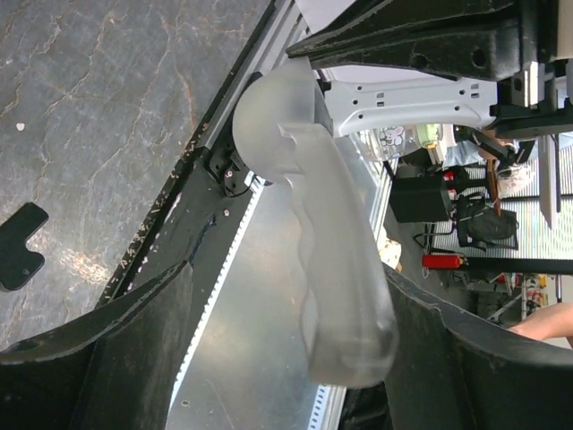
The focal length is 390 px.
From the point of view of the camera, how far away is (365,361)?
0.309 feet

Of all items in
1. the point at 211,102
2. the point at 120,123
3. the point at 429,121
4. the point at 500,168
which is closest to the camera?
the point at 120,123

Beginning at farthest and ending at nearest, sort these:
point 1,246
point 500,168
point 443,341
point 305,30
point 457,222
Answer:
point 457,222 > point 500,168 > point 305,30 > point 1,246 > point 443,341

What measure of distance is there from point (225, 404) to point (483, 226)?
12.835 ft

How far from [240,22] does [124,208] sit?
0.35 meters

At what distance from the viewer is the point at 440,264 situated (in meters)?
4.17

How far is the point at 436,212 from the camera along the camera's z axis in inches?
132.87

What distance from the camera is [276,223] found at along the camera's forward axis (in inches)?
25.29

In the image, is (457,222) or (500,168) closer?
(500,168)

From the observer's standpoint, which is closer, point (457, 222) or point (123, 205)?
point (123, 205)

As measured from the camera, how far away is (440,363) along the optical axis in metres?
0.08

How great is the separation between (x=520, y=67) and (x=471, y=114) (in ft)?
0.99

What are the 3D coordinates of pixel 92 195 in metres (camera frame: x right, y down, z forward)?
(-0.196, -0.020, 0.388)

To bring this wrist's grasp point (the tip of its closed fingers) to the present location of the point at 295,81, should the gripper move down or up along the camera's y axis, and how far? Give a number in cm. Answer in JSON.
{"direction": "up", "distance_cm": 8.7}

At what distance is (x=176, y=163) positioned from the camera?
48.0 centimetres

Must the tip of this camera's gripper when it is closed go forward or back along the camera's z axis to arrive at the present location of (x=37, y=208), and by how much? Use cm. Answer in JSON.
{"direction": "forward", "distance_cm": 19.3}

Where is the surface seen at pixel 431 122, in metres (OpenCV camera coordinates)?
(0.173, -0.111, 0.463)

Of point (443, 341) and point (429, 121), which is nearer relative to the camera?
point (443, 341)

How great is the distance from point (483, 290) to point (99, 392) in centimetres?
543.2

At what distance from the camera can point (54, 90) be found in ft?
1.18

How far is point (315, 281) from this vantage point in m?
0.11

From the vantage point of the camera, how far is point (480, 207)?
3.63 metres

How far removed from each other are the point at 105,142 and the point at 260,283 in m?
0.31

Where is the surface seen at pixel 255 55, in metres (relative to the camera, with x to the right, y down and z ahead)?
(-0.049, -0.255, 0.614)

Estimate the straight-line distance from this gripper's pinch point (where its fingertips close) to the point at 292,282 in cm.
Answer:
53.7

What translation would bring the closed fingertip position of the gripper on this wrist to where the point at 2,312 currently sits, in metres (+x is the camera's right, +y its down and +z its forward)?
(-0.236, 0.063, 0.171)
